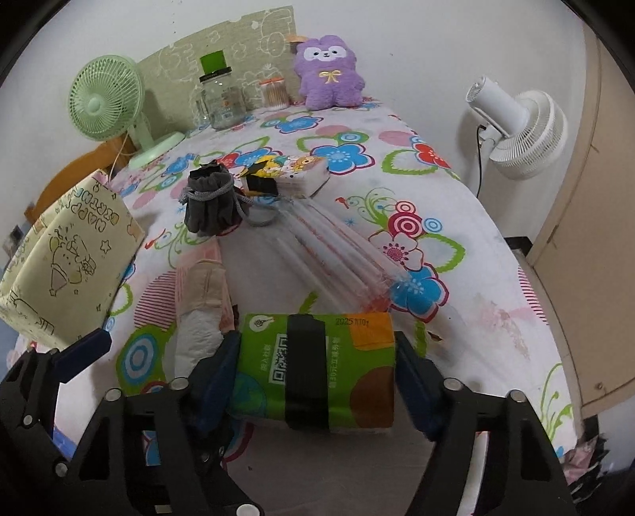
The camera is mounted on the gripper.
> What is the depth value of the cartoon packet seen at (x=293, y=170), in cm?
About 20.2 centimetres.
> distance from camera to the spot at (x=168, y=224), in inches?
Maybe 9.1 inches.
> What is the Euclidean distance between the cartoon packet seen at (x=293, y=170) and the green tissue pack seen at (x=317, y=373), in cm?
Around 17.0 centimetres.
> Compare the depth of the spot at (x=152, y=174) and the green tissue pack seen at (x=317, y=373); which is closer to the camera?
It's the green tissue pack seen at (x=317, y=373).
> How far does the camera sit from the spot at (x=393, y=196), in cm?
Its depth is about 19.9 centimetres.
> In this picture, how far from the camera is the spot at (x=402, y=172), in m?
That's 0.224 metres.
